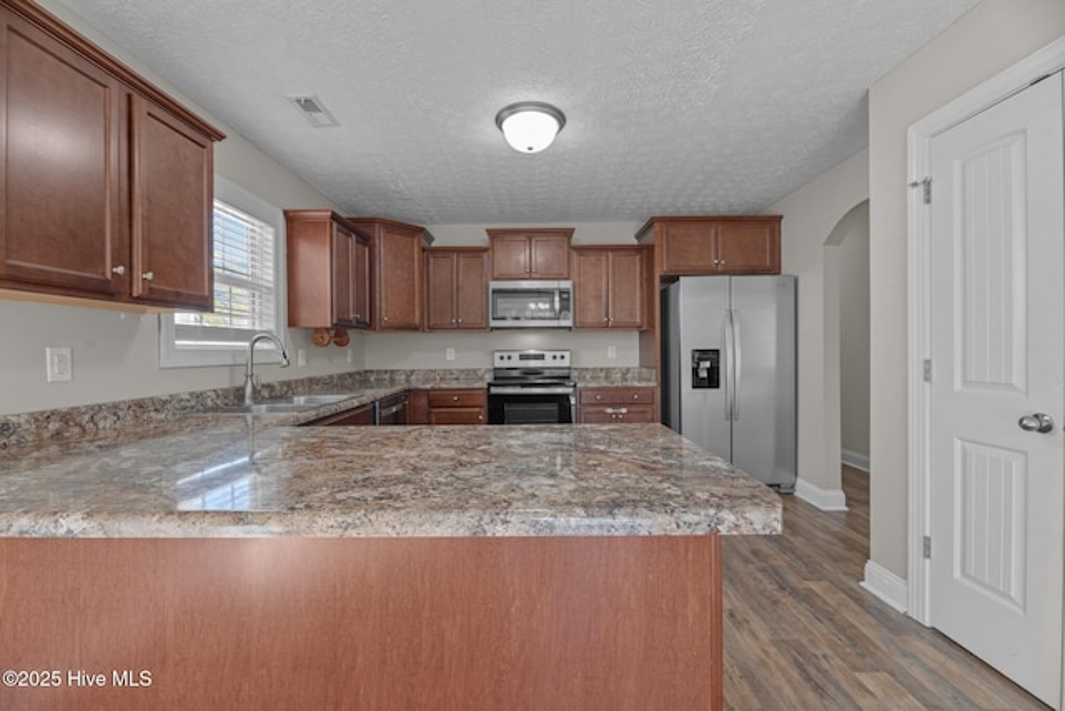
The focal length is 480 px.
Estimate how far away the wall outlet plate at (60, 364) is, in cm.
166.6
